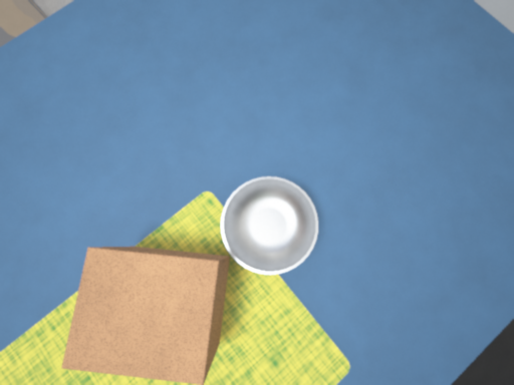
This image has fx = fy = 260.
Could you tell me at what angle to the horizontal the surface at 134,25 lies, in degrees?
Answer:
0
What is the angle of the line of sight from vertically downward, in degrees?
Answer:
11
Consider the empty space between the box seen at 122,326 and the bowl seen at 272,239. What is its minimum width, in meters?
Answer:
0.006
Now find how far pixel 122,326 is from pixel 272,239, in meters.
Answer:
0.190
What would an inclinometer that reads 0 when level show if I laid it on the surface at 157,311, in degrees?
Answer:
0
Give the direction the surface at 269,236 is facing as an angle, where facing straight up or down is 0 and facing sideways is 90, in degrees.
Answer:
0
